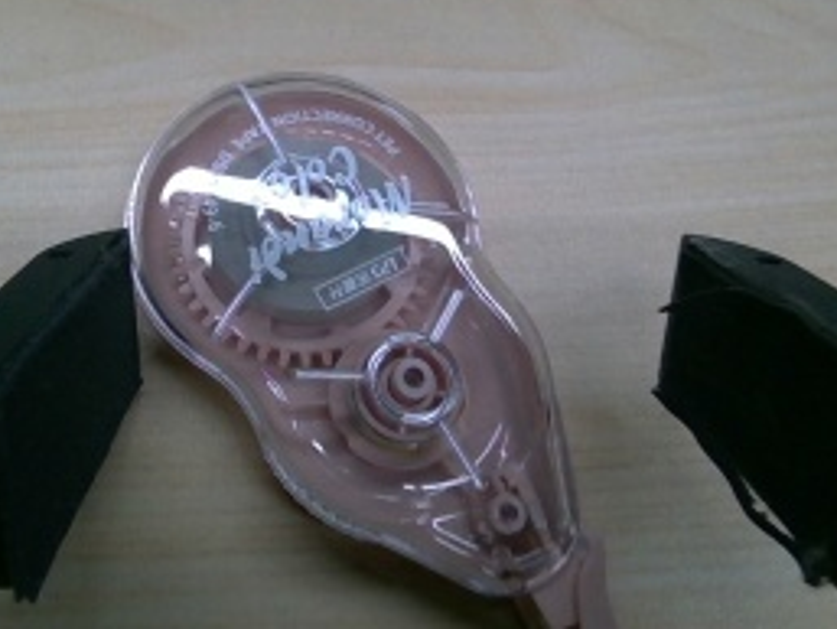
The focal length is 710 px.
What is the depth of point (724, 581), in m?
0.101
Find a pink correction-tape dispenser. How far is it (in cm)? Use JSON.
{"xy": [350, 337], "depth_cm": 10.2}
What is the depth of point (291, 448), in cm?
9.6
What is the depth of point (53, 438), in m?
0.069
